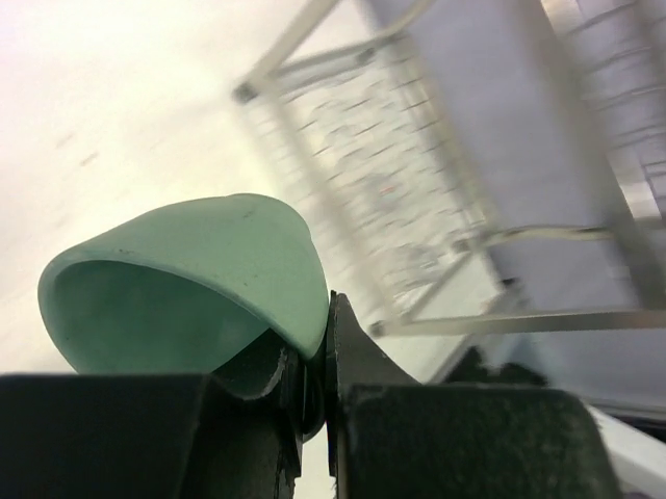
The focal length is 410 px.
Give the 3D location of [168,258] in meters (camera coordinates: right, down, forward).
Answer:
(-0.041, 0.001, 0.096)

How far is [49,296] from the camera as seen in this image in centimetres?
11.4

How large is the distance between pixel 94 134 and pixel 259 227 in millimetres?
395

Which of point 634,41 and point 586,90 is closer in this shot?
point 586,90

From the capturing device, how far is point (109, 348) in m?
0.14

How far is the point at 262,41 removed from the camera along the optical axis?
570 millimetres

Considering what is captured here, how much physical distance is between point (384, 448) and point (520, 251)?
84.6cm

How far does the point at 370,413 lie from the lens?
0.106 ft

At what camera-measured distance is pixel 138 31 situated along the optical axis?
1.538ft

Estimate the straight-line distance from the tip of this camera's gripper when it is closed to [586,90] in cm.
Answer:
26.6

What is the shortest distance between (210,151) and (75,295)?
0.41m

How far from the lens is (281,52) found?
45.9cm

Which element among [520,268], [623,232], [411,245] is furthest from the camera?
[520,268]

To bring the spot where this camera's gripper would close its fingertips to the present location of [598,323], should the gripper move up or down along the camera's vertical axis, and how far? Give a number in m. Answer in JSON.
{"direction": "down", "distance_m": 0.040}

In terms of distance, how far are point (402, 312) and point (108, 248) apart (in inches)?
19.59

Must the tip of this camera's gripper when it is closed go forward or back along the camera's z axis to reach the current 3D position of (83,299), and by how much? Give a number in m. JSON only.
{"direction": "back", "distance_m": 0.021}

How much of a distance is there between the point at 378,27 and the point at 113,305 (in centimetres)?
73.8

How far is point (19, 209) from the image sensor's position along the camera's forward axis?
1.231 ft

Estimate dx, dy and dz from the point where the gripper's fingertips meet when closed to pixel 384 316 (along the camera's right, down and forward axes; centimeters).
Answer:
(7.6, 7.2, 46.5)

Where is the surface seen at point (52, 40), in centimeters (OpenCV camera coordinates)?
(-29.7, -22.0, 41.5)

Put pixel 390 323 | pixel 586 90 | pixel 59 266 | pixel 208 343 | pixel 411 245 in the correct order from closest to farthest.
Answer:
pixel 59 266 → pixel 208 343 → pixel 586 90 → pixel 390 323 → pixel 411 245

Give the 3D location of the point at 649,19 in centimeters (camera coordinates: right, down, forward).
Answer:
(32.7, -24.6, 42.5)

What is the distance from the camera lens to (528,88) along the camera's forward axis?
0.65 m

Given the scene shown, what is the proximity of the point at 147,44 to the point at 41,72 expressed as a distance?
0.392ft

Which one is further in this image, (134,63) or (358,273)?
(358,273)

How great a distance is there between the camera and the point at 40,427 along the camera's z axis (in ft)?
0.10

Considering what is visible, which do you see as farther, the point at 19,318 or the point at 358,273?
the point at 358,273
